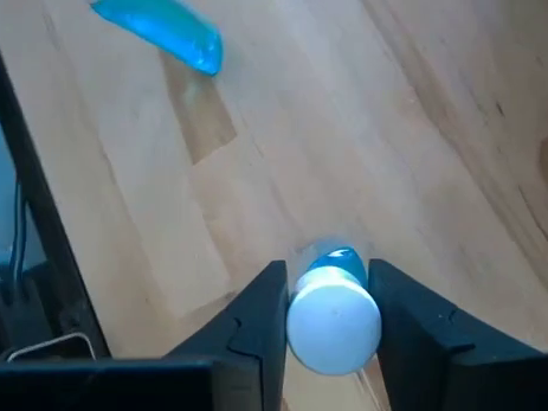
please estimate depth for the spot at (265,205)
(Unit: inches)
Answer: That's 7.6 in.
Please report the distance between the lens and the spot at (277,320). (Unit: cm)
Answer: It's about 7.3 cm away.
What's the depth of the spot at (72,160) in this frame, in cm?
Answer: Roughly 24.8 cm.
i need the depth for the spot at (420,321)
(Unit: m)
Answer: It's roughly 0.067 m from the lens.
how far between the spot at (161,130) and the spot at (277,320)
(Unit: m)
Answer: ~0.173 m
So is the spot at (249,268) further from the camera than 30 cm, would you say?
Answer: Nope.
